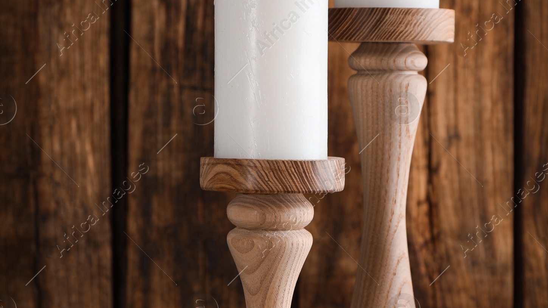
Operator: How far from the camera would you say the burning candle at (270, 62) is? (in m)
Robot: roughly 0.836 metres
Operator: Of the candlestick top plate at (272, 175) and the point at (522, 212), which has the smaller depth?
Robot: the candlestick top plate at (272, 175)
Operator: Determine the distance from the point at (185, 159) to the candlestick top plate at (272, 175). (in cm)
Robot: roughly 25.2 centimetres
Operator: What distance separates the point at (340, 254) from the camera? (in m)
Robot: roughly 1.080 metres
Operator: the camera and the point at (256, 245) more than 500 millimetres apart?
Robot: yes
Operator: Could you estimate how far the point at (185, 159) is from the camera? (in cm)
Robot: roughly 106.9 centimetres
